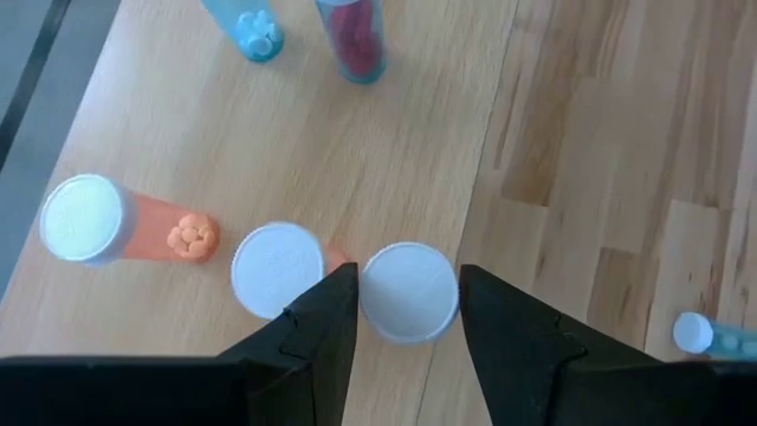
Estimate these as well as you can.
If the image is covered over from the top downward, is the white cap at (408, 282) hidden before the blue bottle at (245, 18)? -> No.
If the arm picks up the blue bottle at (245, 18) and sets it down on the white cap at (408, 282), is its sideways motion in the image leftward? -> No.
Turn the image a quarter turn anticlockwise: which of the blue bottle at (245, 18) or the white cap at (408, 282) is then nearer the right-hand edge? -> The white cap.
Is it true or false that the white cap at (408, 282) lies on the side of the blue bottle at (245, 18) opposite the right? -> False.
